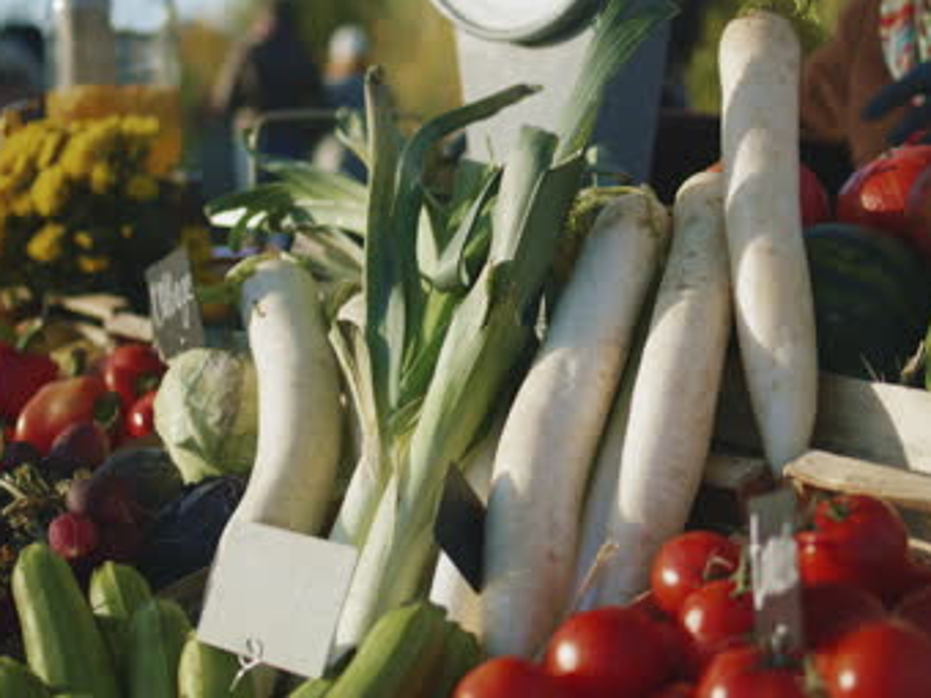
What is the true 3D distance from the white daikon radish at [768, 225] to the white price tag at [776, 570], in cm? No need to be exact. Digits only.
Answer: 38
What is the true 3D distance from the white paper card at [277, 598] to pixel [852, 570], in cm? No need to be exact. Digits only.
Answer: 41
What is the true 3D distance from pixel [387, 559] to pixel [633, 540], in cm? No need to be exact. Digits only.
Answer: 18
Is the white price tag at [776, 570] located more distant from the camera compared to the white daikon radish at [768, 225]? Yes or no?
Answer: no
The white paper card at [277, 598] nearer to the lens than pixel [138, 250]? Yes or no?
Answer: yes
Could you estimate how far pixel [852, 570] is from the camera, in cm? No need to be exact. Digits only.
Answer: 119
